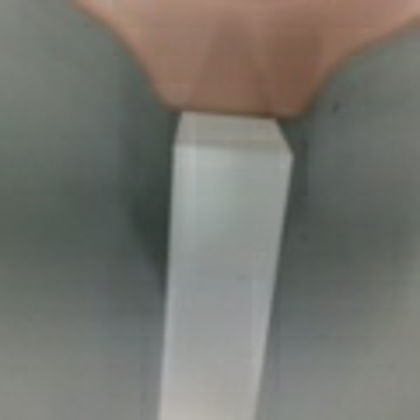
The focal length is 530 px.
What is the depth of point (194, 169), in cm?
8.5
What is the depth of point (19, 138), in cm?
12.5
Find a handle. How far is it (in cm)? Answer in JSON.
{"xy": [225, 271], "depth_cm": 9.2}
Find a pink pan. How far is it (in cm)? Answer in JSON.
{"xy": [236, 54], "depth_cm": 10.1}
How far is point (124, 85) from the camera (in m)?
0.12
